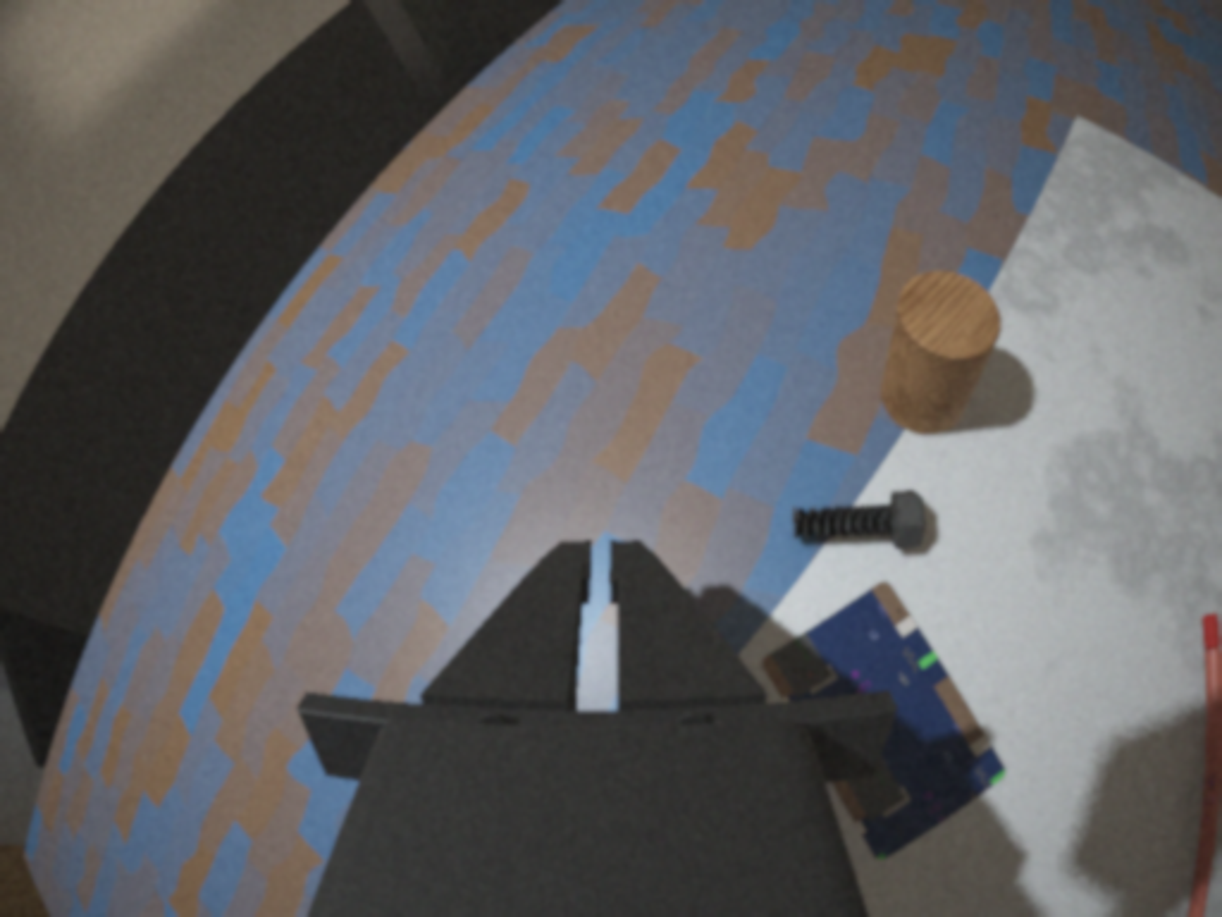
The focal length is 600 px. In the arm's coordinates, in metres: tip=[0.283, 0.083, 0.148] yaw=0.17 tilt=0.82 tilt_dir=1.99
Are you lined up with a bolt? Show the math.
Bolt: pixel (867, 519)
Spot straight below the gripper: (639, 586)
Error right in the picture ≈ 0.085 m
Error up in the picture ≈ 0.012 m
Picture right, in the arm's axes = (cos(yaw), sin(yaw)) = (cos(0.17), sin(0.17)) = (0.986, 0.169)
Picture up, in the arm's axes = (-sin(yaw), cos(yaw)) = (-0.169, 0.986)
Move = error right × picture right + error up × picture up = 0.085 × (0.986, 0.169) + 0.012 × (-0.169, 0.986) = (0.082, 0.026) m
New position = tip + move = (0.283, 0.083) + (0.082, 0.026) = (0.365, 0.109) m
Length of the move = √(0.082² + 0.026²) = 0.086 m
Lined up (within 0.02 m)? 0.086 ≥ 0.02, so no
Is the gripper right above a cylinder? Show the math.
Cylinder: pixel (939, 349)
Spot straight below the gripper: (639, 586)
Error right in the picture ≈ 0.111 m
Error up in the picture ≈ 0.050 m
Picture right, in the arm's axes = (cos(yaw), sin(yaw)) = (cos(0.17), sin(0.17)) = (0.986, 0.169)
Picture up, in the arm's axes = (-sin(yaw), cos(yaw)) = (-0.169, 0.986)
Move = error right × picture right + error up × picture up = 0.111 × (0.986, 0.169) + 0.050 × (-0.169, 0.986) = (0.101, 0.068) m
New position = tip + move = (0.283, 0.083) + (0.101, 0.068) = (0.384, 0.151) m
Length of the move = √(0.101² + 0.068²) = 0.122 m
Lined up (within 0.02 m)? 0.122 ≥ 0.02, so no
